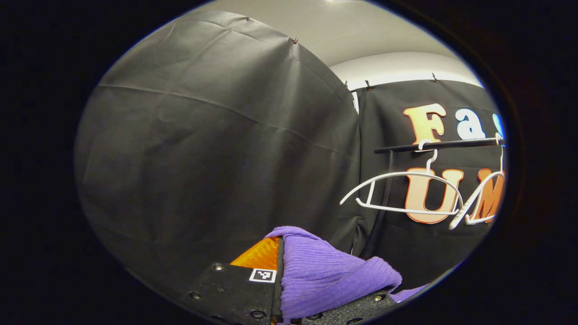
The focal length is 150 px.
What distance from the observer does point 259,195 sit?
1.158 feet

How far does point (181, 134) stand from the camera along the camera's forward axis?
8.51 inches

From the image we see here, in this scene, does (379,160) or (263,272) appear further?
(379,160)

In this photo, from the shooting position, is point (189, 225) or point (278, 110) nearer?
point (189, 225)

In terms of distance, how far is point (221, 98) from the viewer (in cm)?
26.5

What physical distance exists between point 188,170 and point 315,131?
1.344ft

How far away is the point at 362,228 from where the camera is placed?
2.124 ft

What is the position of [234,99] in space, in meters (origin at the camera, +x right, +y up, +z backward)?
(-0.125, 0.172, -0.286)

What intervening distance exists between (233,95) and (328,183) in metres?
0.460

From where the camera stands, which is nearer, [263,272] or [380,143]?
[263,272]

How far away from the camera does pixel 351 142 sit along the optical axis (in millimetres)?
652

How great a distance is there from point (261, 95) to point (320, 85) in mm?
322

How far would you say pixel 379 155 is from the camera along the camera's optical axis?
616 millimetres

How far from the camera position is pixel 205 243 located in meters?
0.248

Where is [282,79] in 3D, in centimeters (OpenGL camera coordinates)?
(-1.6, 30.2, -37.7)

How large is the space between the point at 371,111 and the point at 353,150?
288 mm

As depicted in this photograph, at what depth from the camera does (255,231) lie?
34.6 centimetres

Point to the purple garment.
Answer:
(325, 271)
